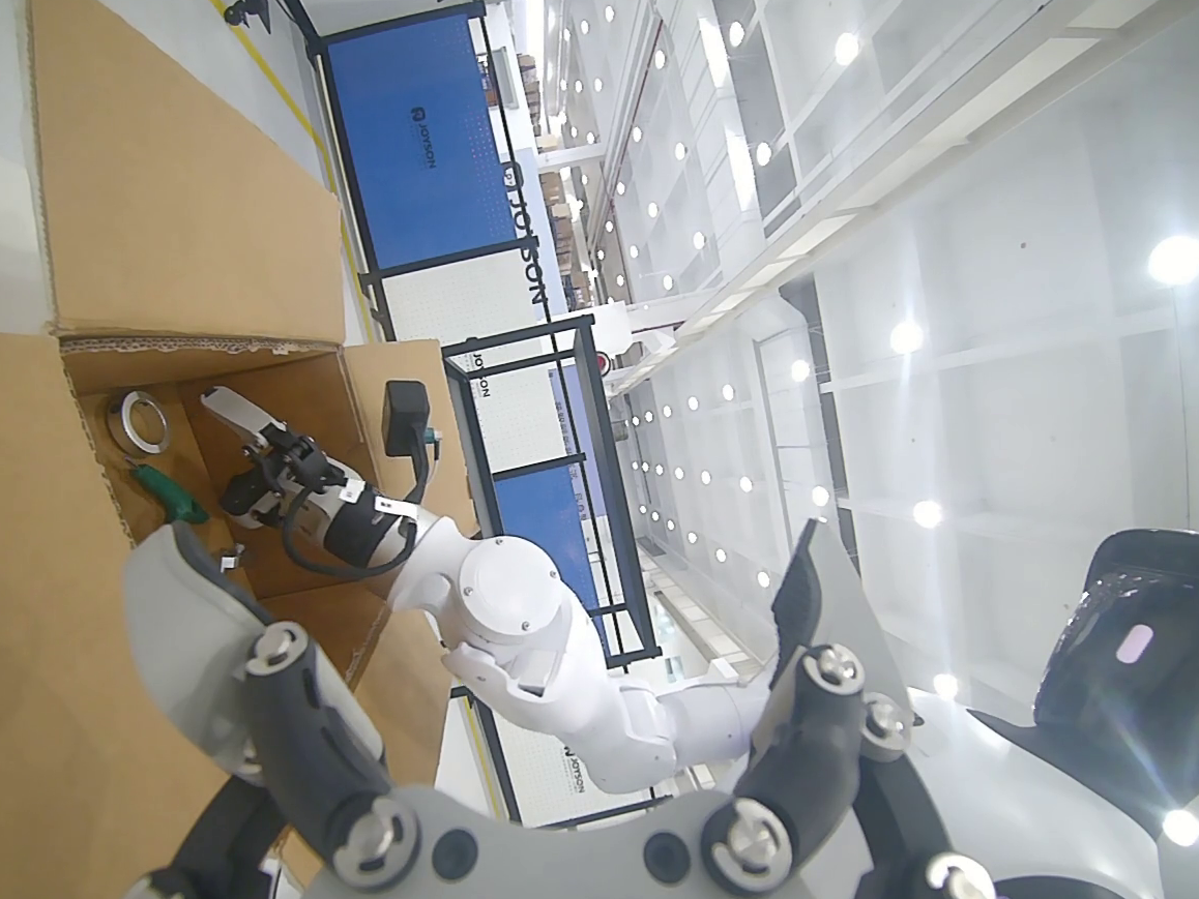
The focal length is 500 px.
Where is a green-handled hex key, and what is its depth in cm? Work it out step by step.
Location: (169, 491)
Endpoints: (139, 464), (194, 524)
Span in pixels = √((194 − 139)² + (524 − 464)²) = 81 px
True span ≈ 6.2 cm
Distance = focal length × true span ÷ span in pixels = 500 × 6.2 ÷ 81 = 38.3 cm
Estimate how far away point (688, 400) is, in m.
6.54
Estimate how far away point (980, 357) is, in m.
3.63
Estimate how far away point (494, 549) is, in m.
0.34
